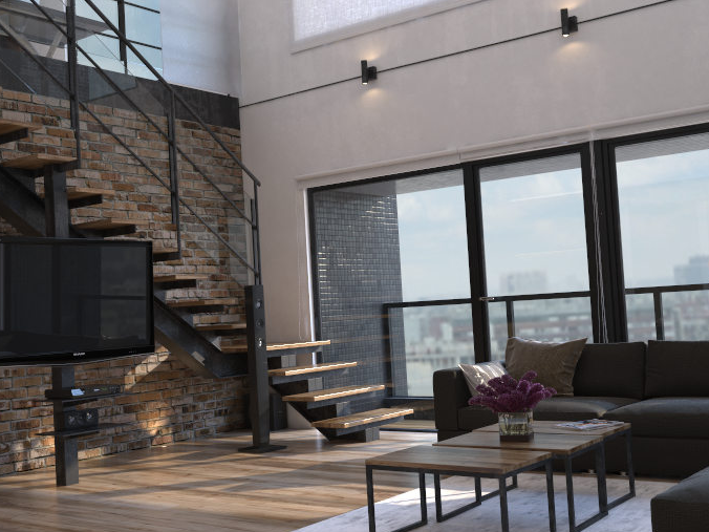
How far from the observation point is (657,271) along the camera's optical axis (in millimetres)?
6192

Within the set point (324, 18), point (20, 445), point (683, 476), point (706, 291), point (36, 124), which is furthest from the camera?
point (324, 18)

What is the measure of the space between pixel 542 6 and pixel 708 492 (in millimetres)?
4544

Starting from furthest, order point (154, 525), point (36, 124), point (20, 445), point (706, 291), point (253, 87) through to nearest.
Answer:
1. point (253, 87)
2. point (20, 445)
3. point (706, 291)
4. point (36, 124)
5. point (154, 525)

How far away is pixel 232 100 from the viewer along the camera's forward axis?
8.33m

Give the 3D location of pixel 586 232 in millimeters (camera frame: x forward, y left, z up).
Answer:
(6469, -1616, 234)

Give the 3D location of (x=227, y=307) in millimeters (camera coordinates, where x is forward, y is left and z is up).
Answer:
(8080, 1107, -364)

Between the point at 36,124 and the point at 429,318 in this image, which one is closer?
the point at 36,124

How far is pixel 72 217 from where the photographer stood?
6878 millimetres

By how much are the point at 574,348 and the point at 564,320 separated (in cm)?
76

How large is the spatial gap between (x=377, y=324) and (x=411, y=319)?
1.11 feet

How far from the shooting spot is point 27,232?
19.9ft

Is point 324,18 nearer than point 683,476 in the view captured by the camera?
No

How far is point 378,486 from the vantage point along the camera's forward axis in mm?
5137

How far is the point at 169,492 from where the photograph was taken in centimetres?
531

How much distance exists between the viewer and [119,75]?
240 inches

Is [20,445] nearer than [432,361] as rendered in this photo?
Yes

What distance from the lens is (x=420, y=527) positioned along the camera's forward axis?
13.5ft

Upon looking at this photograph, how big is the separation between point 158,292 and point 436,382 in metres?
2.28

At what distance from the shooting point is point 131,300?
19.9ft

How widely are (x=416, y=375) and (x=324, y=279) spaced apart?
1.19 metres

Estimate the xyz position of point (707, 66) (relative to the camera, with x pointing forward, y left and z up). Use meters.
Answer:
(5.92, -2.25, 1.27)

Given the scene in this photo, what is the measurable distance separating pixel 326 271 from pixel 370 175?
931 millimetres
